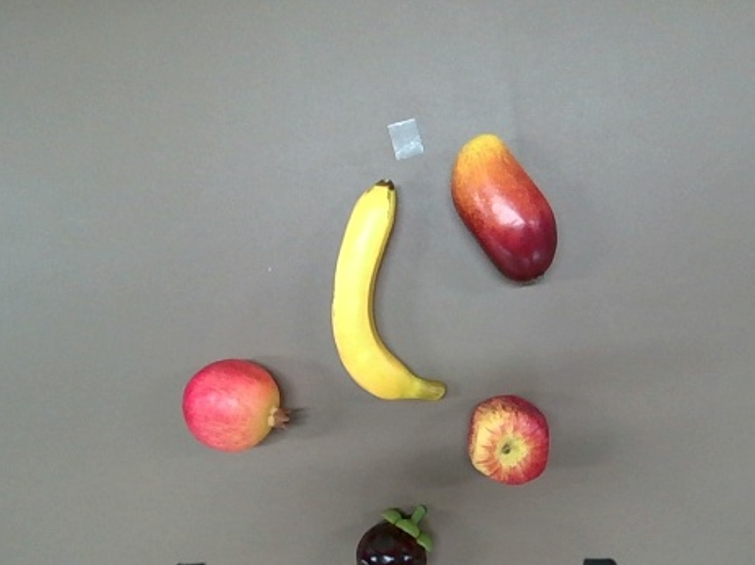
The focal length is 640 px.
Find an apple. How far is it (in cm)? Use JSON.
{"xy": [509, 436], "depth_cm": 50.2}
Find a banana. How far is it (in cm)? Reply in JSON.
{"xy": [378, 371], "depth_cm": 53.0}
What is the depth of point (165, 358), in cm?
56.7
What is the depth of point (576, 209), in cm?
53.6
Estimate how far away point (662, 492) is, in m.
0.571
